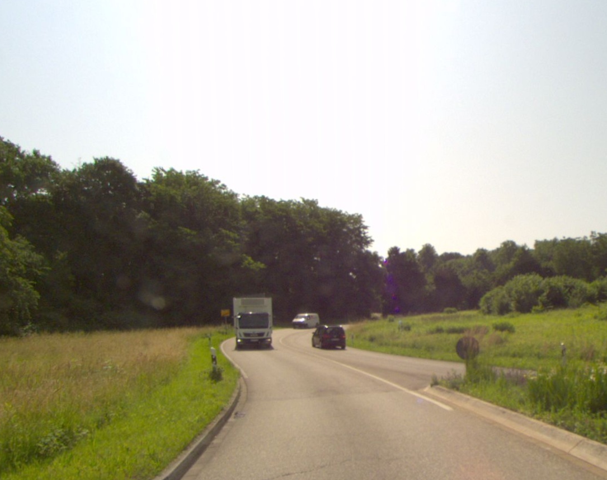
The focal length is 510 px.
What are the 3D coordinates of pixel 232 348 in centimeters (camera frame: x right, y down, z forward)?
(-473, 767, 3674)

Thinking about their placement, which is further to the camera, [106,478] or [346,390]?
[346,390]

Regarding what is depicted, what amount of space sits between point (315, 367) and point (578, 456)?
55.3ft

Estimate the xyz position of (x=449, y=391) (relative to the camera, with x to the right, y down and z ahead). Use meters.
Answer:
(3.33, 3.40, 10.85)

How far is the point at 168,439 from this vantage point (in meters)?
7.55

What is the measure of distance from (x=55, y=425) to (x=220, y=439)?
7.64ft

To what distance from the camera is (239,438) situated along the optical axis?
8.52 metres

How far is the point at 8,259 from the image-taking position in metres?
51.6

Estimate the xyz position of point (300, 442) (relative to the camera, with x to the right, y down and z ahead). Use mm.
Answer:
(-55, 3158, 7729)

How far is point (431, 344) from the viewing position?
2927 cm

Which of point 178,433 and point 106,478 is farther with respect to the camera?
point 178,433

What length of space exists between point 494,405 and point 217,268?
217 feet

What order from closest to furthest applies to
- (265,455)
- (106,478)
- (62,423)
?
1. (106,478)
2. (265,455)
3. (62,423)

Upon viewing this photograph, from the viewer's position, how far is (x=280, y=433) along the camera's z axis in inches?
338

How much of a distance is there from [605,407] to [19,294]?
53241mm

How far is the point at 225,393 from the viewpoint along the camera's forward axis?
40.7ft

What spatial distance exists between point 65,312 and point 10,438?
207 feet

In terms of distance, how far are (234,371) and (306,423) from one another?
37.3 feet

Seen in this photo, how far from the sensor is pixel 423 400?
10.7 m

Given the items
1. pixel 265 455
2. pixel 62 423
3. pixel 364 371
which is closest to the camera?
pixel 265 455

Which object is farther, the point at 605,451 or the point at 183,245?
the point at 183,245

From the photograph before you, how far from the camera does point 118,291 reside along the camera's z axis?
74.5 metres

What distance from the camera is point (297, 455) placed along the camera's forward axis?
6877 millimetres
